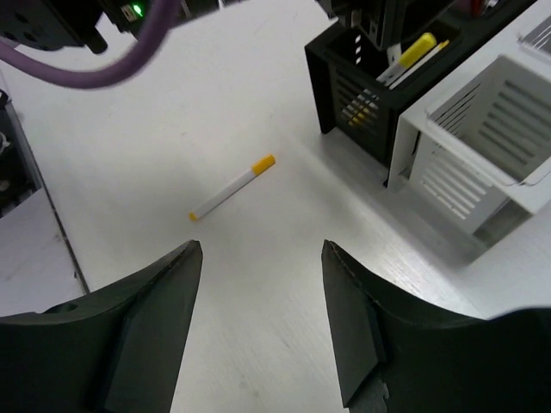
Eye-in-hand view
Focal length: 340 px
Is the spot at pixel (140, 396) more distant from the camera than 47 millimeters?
yes
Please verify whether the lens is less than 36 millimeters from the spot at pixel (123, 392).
no
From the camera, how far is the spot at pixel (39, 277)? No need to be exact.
421 millimeters
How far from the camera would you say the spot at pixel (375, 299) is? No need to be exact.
84 millimeters
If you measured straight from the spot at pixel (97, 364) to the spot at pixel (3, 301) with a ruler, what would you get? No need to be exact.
478 millimeters
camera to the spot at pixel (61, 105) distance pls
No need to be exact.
547 millimeters
